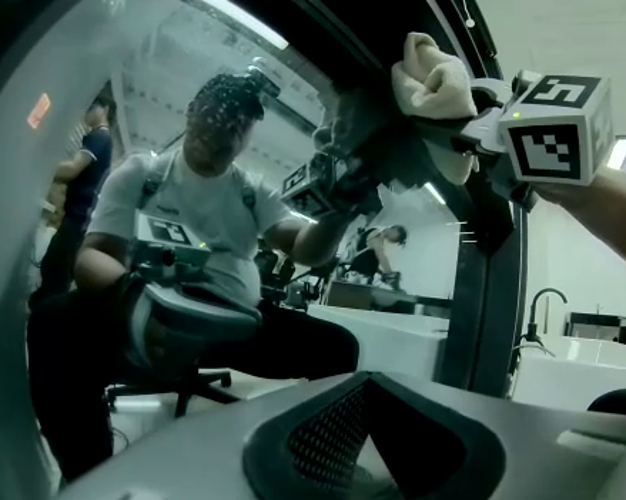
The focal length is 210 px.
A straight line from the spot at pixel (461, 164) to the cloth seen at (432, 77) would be 3.9 in long.
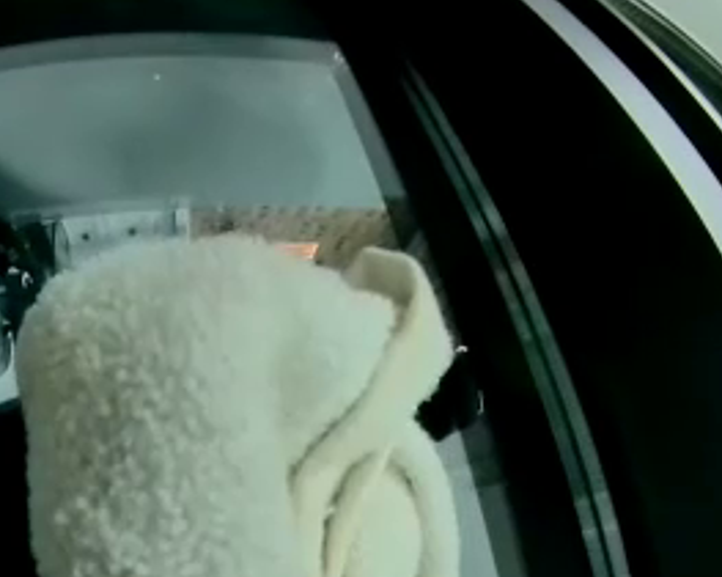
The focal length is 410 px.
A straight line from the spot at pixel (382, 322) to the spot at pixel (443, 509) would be 1.8 in long.
